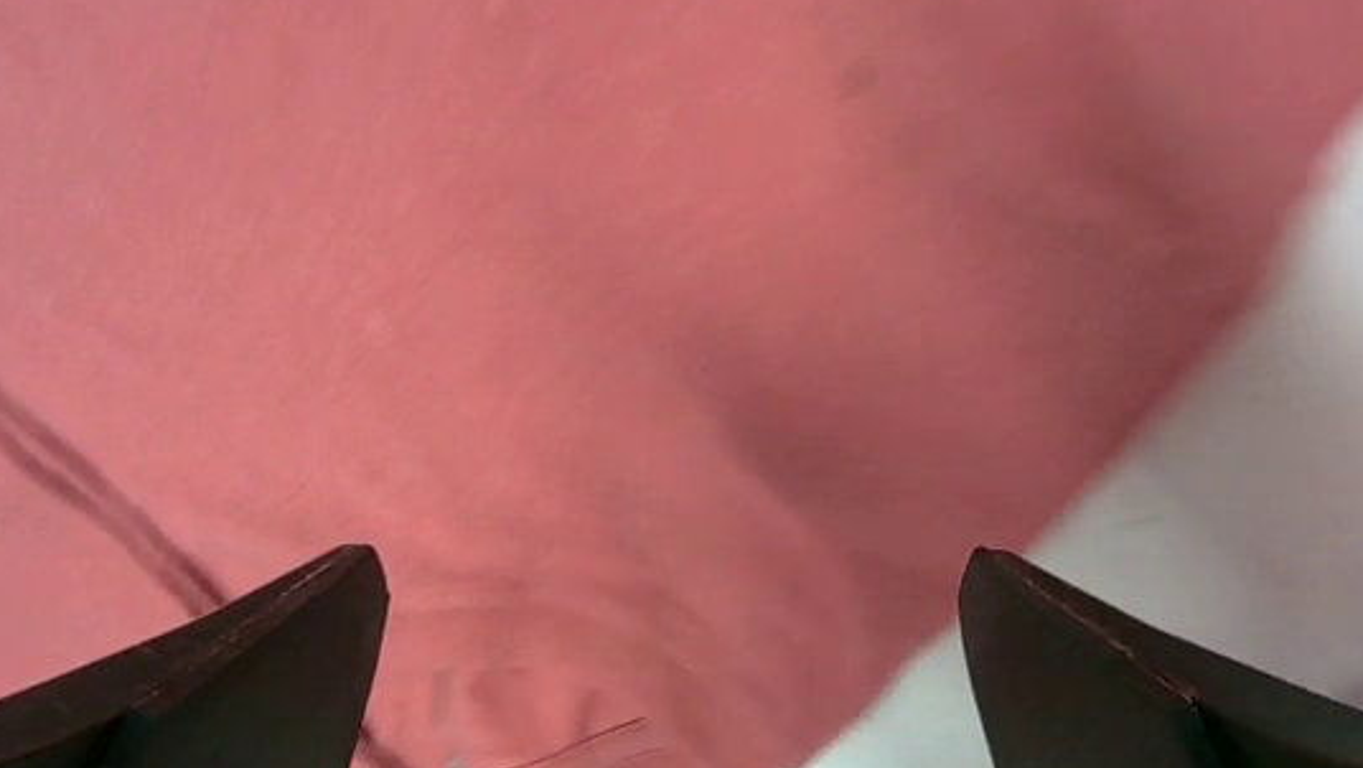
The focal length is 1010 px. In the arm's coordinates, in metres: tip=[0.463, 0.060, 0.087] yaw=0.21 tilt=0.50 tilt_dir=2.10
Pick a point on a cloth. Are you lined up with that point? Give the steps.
Cloth: at (667, 230)
Where the gripper would land: (728, 402)
Gap right in the picture ≈ -0.013 m
Gap up in the picture ≈ 0.036 m
Picture right, in the arm's axes = (cos(yaw), sin(yaw)) = (cos(0.21), sin(0.21)) = (0.978, 0.208)
Picture up, in the arm's axes = (-sin(yaw), cos(yaw)) = (-0.208, 0.978)
Move = gap right × picture right + gap up × picture up = -0.013 × (0.978, 0.208) + 0.036 × (-0.208, 0.978) = (-0.020, 0.033) m
Target = tip + move = (0.463, 0.060) + (-0.020, 0.033) = (0.443, 0.093) m
Length of the move = √((-0.020)² + 0.033²) = 0.039 m
Lined up (within 0.02 m)? 0.039 ≥ 0.02, so no
